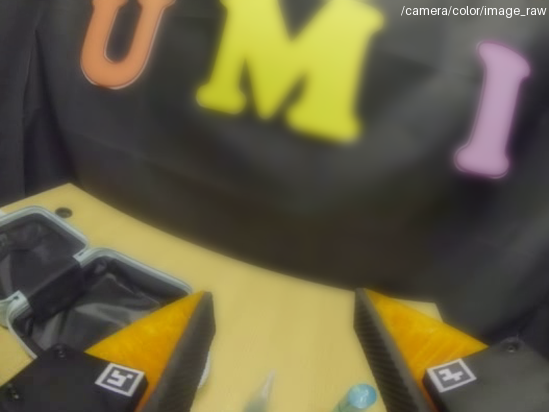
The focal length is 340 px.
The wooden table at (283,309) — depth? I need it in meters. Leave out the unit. 0.650
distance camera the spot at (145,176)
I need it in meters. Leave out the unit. 0.780
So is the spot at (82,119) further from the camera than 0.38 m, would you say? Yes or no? yes
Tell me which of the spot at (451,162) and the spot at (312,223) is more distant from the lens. spot at (312,223)
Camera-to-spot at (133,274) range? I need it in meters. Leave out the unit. 0.563
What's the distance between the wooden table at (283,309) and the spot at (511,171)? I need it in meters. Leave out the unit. 0.570
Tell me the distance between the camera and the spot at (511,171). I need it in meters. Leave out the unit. 0.590
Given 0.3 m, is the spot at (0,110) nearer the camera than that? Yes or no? no
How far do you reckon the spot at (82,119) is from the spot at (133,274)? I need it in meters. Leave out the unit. 0.425
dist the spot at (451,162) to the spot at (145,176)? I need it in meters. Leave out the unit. 0.683
